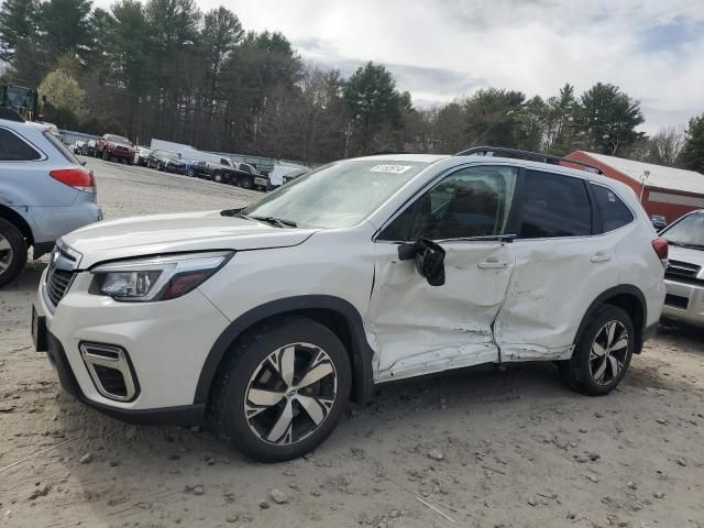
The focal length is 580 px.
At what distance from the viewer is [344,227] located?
3.27 metres

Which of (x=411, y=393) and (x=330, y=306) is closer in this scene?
(x=330, y=306)

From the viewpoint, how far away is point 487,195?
3.88 m

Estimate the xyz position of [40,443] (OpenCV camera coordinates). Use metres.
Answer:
(-1.66, 0.96, 3.06)

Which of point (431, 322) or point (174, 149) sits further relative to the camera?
point (174, 149)

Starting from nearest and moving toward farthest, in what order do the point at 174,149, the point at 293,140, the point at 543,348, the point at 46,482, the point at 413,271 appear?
the point at 46,482 < the point at 413,271 < the point at 543,348 < the point at 174,149 < the point at 293,140

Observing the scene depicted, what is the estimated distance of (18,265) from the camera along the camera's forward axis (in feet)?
18.9

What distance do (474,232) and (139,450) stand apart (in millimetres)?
2365

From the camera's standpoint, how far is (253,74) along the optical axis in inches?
2744

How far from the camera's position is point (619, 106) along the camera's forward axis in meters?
72.6

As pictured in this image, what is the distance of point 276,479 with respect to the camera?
2943 millimetres

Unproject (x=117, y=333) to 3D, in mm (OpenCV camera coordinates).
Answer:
(-1061, 316, 2605)

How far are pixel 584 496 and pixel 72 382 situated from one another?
274 cm

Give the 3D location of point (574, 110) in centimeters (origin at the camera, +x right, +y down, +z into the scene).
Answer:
(2958, -2038, 7656)

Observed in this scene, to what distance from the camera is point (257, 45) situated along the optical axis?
71.7m

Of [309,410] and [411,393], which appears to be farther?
[411,393]

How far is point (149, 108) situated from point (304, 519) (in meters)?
76.6

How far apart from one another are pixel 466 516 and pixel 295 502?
0.85m

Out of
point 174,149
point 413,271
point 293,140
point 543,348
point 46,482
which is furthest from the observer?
point 293,140

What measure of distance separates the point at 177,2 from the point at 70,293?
74.2m

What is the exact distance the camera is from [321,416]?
312 cm

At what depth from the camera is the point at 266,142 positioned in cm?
7012

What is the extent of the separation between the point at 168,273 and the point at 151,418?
2.21ft
